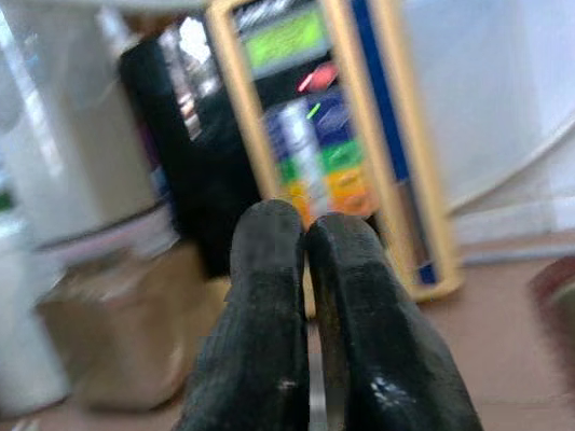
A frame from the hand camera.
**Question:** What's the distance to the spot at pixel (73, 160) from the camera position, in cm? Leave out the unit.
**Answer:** 33.1

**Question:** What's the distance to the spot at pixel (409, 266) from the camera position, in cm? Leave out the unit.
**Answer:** 35.1

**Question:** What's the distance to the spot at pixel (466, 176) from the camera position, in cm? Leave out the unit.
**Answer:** 47.5

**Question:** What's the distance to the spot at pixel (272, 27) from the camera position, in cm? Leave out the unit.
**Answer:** 33.2

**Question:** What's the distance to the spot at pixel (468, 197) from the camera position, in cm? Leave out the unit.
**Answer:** 47.1

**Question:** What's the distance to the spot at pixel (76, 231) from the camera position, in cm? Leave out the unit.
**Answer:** 33.9

